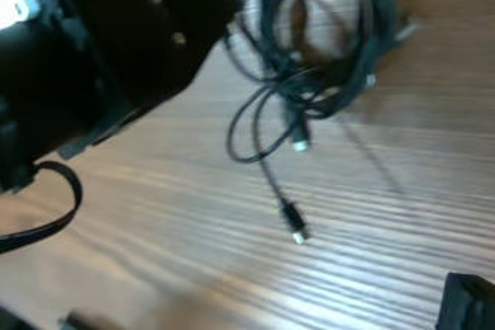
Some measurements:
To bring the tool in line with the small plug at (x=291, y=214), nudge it right.
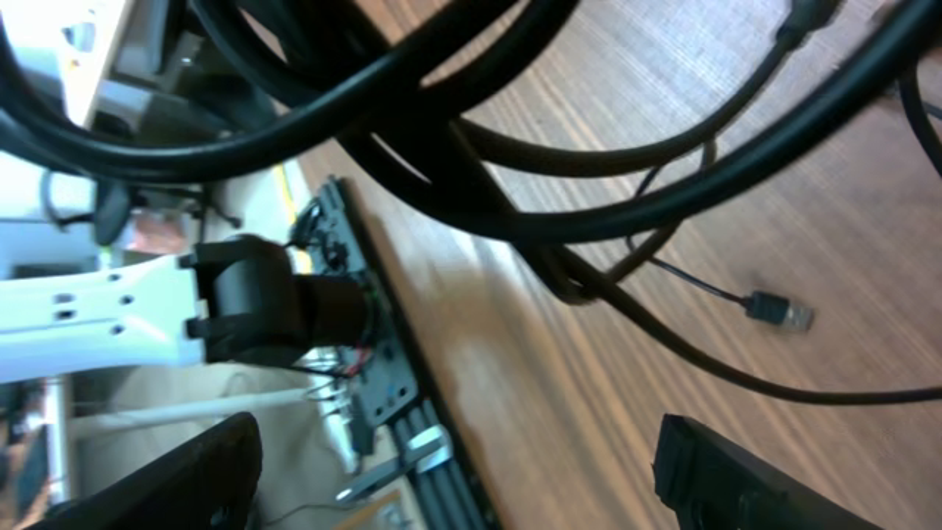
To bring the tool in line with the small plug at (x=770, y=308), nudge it right.
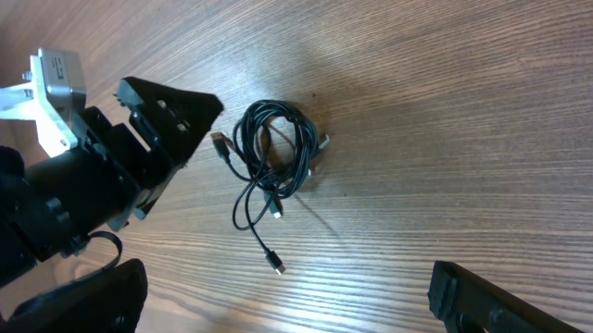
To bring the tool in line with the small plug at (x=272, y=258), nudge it left.
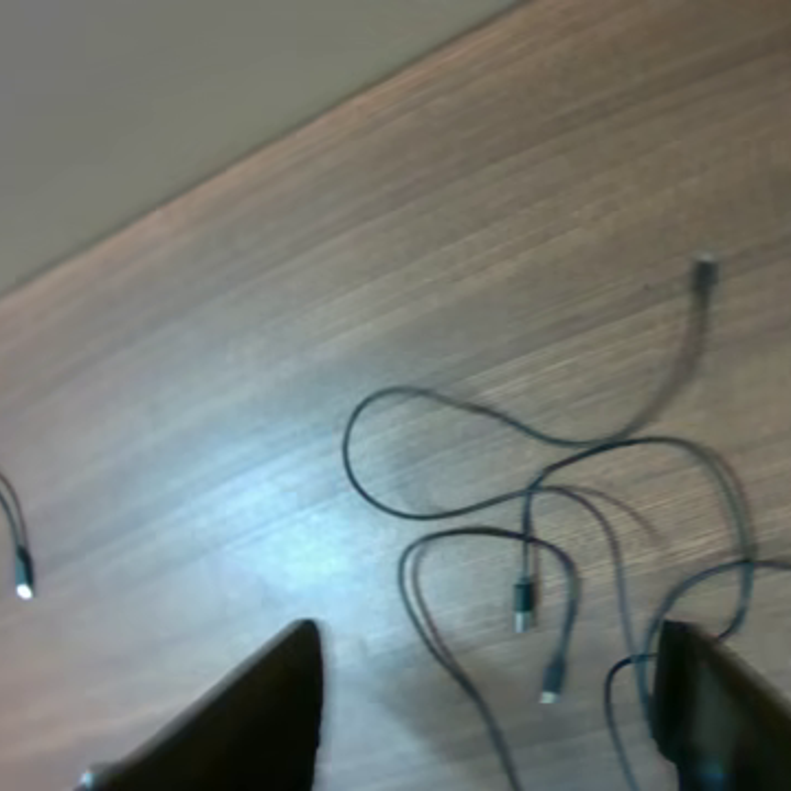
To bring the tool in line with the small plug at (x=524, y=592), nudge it right.
